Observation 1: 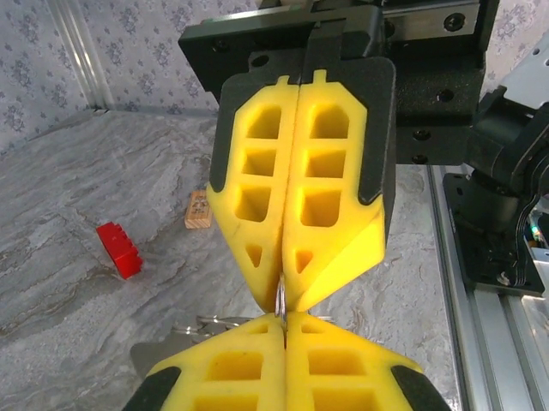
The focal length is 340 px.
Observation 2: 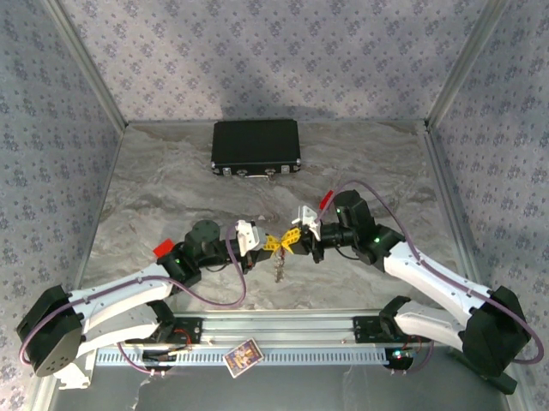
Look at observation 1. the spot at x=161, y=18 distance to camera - 65.4 centimeters
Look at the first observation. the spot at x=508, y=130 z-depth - 29.8 centimeters
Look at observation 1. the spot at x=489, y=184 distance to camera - 34.5 centimeters
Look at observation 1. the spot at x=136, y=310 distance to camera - 32.5 centimeters
